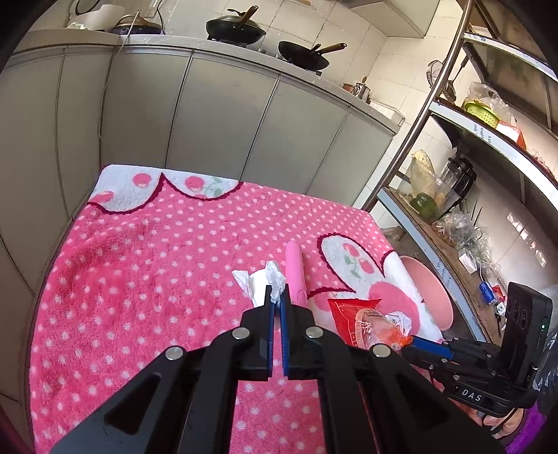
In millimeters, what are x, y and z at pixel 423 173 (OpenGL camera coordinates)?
(494, 215, -579)

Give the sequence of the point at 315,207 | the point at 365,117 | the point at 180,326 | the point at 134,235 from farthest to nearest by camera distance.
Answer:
the point at 365,117, the point at 315,207, the point at 134,235, the point at 180,326

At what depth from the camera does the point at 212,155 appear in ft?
3.08

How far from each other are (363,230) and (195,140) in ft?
2.74

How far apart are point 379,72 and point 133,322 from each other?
185.4 centimetres

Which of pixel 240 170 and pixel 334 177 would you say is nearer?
pixel 240 170

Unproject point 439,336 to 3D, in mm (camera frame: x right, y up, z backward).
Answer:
(261, -159, -244)

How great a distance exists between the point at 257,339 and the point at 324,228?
0.30 metres

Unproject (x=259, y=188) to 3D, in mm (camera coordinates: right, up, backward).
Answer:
(-28, 79, -343)

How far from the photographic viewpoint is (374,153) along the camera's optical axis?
1126 mm

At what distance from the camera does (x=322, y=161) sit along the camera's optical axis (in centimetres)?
110.3

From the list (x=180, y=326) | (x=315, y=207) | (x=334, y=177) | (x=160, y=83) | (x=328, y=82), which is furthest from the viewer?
(x=334, y=177)

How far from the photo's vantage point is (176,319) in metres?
0.16

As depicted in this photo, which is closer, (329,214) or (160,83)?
(329,214)

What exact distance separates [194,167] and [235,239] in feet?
2.81

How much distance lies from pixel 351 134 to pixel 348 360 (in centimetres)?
118.5

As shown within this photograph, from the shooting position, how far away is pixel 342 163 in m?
1.14

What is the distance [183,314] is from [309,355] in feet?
0.44

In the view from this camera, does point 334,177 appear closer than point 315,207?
No

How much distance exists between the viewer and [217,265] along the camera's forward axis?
21.9cm

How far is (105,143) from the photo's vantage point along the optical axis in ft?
2.30

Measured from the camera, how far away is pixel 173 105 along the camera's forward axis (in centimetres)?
71.7

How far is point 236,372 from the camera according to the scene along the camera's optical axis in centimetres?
6.4
